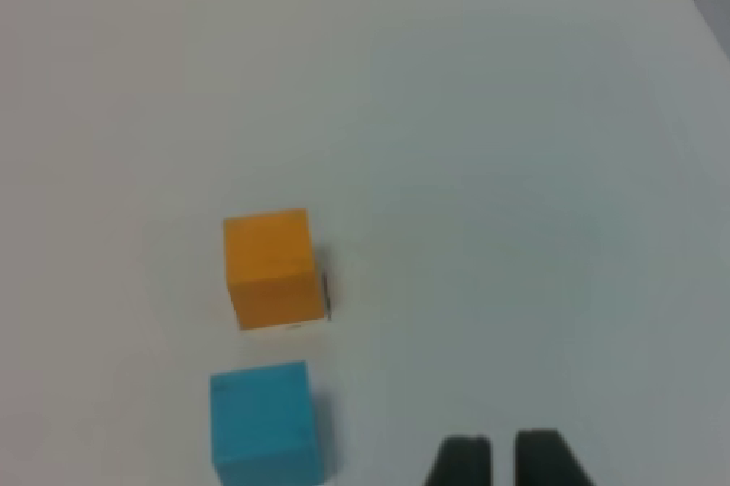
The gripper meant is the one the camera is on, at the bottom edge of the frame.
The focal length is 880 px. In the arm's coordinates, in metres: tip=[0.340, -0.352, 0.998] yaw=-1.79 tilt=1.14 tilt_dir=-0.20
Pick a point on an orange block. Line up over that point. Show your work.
Orange block: pixel (271, 276)
Going straight down, the gripper lands: below the picture
Offset right in the picture ≈ -0.090 m
Offset up in the picture ≈ 0.211 m
Picture right, in the arm's axes = (cos(yaw), sin(yaw)) = (cos(-1.79), sin(-1.79)) = (-0.217, -0.976)
Picture up, in the arm's axes = (-sin(yaw), cos(yaw)) = (0.976, -0.217)
Move = offset right × picture right + offset up × picture up = -0.090 × (-0.217, -0.976) + 0.211 × (0.976, -0.217) = (0.225, 0.042) m
Goal = tip + move = (0.340, -0.352) + (0.225, 0.042) = (0.565, -0.310) m
Distance to move = √(0.225² + 0.042²) = 0.229 m
Lined up already (within 0.02 m)? 0.229 ≥ 0.02, so no
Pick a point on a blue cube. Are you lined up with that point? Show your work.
Blue cube: pixel (265, 438)
Going straight down, the gripper lands: below the picture
Offset right in the picture ≈ -0.083 m
Offset up in the picture ≈ 0.129 m
Picture right, in the arm's axes = (cos(yaw), sin(yaw)) = (cos(-1.79), sin(-1.79)) = (-0.217, -0.976)
Picture up, in the arm's axes = (-sin(yaw), cos(yaw)) = (0.976, -0.217)
Move = offset right × picture right + offset up × picture up = -0.083 × (-0.217, -0.976) + 0.129 × (0.976, -0.217) = (0.144, 0.053) m
Goal = tip + move = (0.340, -0.352) + (0.144, 0.053) = (0.484, -0.299) m
Distance to move = √(0.144² + 0.053²) = 0.153 m
Lined up (within 0.02 m)? 0.153 ≥ 0.02, so no
